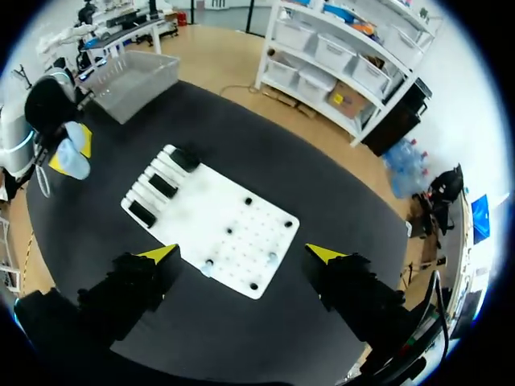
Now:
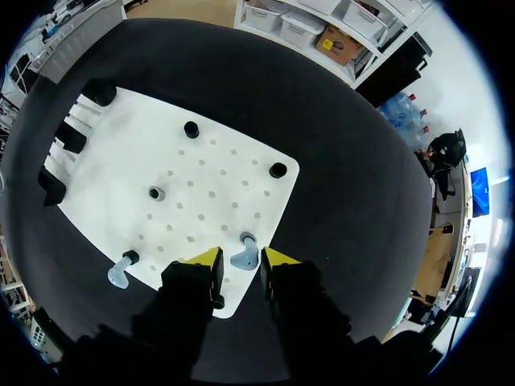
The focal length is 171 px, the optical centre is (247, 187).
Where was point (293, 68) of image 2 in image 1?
[302, 159]
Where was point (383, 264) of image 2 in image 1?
hidden
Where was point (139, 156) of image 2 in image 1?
[217, 210]
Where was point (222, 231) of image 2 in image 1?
[260, 251]
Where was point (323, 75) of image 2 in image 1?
[321, 162]
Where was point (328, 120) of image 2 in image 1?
[319, 194]
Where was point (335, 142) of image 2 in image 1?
[321, 208]
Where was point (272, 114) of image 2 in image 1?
[288, 193]
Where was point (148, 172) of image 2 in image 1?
[222, 219]
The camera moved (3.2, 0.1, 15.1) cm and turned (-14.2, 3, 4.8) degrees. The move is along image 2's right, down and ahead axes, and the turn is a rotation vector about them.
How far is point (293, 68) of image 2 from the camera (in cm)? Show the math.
Same point in image 1: (302, 159)
Lens distortion: too large to triangulate
Depth by eye ≈ 17.4 cm
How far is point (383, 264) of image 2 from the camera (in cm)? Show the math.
Same point in image 1: hidden, so can't triangulate
Depth by eye ≈ 15.7 cm
